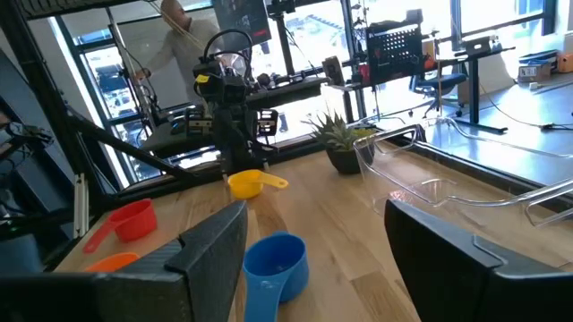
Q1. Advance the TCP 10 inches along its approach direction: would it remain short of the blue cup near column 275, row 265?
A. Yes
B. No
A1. B

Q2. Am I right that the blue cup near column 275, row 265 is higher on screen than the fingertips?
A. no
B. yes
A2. A

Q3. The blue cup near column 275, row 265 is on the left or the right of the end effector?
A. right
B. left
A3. B

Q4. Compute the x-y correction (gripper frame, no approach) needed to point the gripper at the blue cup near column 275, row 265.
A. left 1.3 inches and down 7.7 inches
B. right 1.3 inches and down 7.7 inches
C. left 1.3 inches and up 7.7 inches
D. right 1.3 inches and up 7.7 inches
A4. A

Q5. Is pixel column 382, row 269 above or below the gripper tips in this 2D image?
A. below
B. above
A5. A

